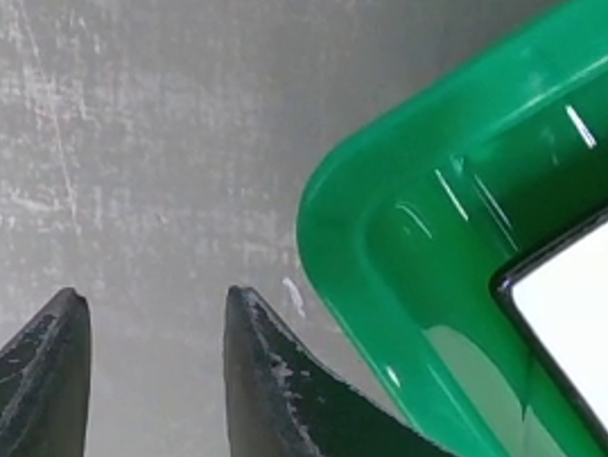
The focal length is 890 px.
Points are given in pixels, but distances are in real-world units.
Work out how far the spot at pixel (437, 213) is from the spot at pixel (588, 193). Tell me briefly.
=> approx 3.4 cm
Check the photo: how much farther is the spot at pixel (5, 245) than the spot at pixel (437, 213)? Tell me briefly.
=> It's 5.1 cm farther away.
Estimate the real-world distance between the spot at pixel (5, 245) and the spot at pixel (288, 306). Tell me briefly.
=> Close to 8.1 cm.
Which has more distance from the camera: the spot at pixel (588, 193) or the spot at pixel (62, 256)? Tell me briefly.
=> That's the spot at pixel (62, 256).
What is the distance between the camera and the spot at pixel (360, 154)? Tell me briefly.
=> 14.4 cm or so.
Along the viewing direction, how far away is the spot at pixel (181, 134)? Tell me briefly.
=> I'd say 21.7 cm.
